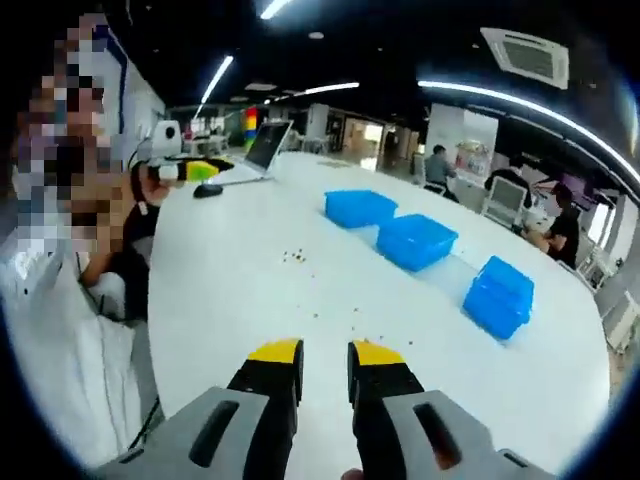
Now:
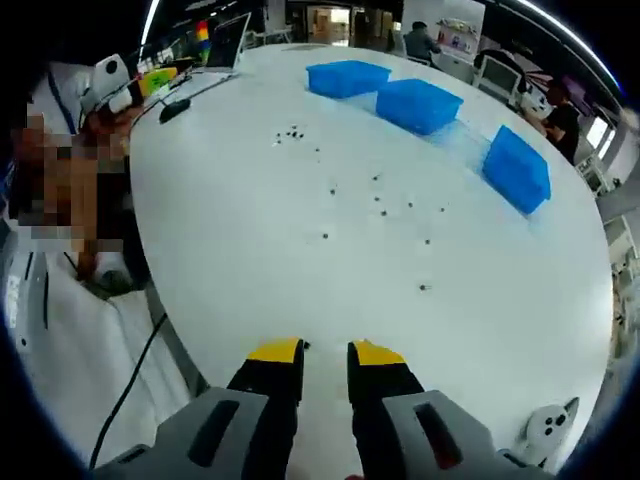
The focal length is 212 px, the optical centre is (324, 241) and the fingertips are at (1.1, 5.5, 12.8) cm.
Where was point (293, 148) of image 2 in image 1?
[293, 269]
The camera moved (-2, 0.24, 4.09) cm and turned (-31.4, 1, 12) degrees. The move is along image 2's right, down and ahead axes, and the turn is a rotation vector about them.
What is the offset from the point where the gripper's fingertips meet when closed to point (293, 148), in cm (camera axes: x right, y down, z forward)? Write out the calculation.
Match in image 1: (293, 269)
Lens distortion: too large to triangulate
Depth by eye ≈ 26.4 cm
Right of the camera ≈ -4.2 cm
Down from the camera ≈ -12.6 cm
Offset = (right, down, depth) − fingertips = (-4.2, -12.6, 26.4) − (1.1, 5.5, 12.8) = (-5.3, -18.1, 13.6) cm
Between the fingers? no
